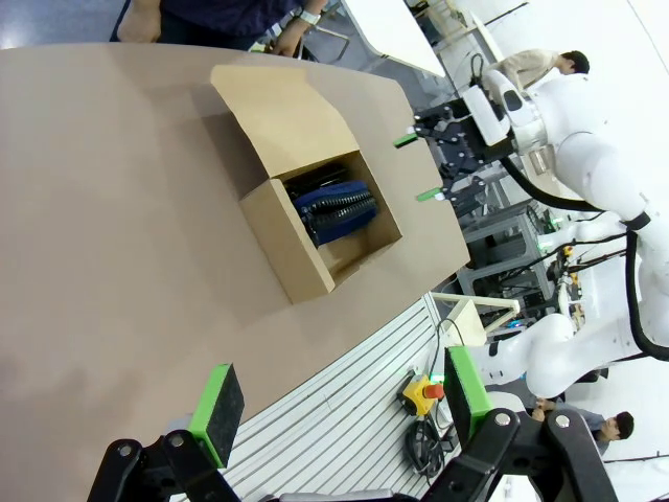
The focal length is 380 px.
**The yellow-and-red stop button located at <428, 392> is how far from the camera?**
Approximately 34.3 in

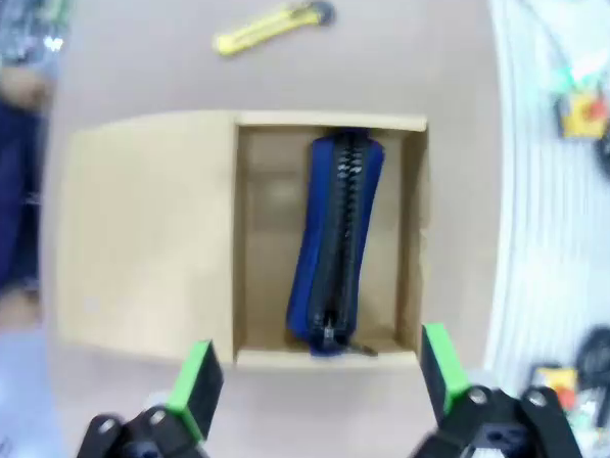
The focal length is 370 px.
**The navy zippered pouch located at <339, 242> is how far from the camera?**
Approximately 12.6 in

